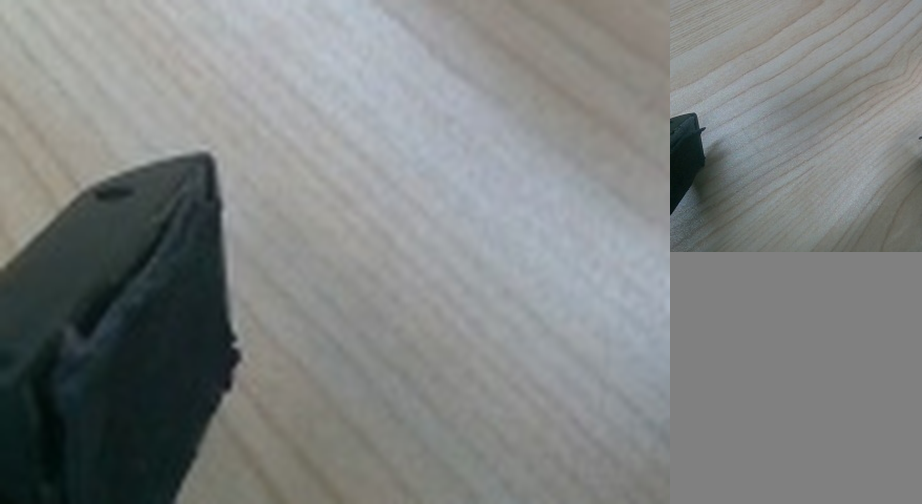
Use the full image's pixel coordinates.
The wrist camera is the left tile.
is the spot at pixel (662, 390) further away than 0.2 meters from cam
No
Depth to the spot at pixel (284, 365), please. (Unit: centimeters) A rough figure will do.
Somewhere near 12 centimeters.
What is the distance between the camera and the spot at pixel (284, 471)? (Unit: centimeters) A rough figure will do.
I'd estimate 12 centimeters.
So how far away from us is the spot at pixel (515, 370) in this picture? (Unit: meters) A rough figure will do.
It's 0.12 meters away.
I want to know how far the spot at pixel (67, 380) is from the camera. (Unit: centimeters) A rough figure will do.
Roughly 7 centimeters.
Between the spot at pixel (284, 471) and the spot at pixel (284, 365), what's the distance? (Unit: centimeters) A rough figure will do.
Straight line: 1 centimeter.
